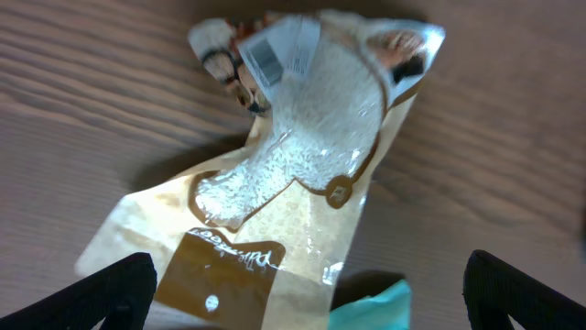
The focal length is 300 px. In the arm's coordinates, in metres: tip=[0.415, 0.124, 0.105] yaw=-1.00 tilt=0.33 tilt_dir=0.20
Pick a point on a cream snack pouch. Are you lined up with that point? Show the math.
Cream snack pouch: pixel (243, 227)
Going straight down, the gripper lands at: (275, 196)
Gap right in the image ≈ -0.020 m
Gap up in the image ≈ -0.019 m
Image right, in the arm's axes = (cos(yaw), sin(yaw)) = (cos(-1.00), sin(-1.00)) = (0.540, -0.841)
Image up, in the arm's axes = (-sin(yaw), cos(yaw)) = (0.841, 0.540)
Move = gap right × image right + gap up × image up = -0.020 × (0.540, -0.841) + (-0.019) × (0.841, 0.540) = (-0.027, 0.007) m
Goal = tip + move = (0.415, 0.124) + (-0.027, 0.007) = (0.388, 0.131) m
Length of the move = √((-0.027)² + 0.007²) = 0.028 m
Lined up (within 0.02 m)? 0.028 ≥ 0.02, so no
